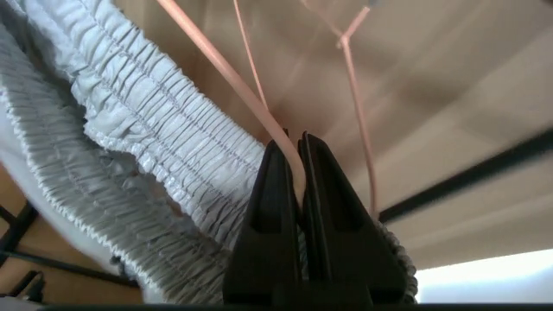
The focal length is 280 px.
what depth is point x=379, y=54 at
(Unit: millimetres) 463 millimetres
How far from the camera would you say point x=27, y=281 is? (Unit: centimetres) 77.3 centimetres
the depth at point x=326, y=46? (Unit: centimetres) 46.7 centimetres
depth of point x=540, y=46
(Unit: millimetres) 429 millimetres
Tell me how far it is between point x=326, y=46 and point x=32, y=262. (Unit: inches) 38.8 inches
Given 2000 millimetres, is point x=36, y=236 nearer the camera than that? Yes
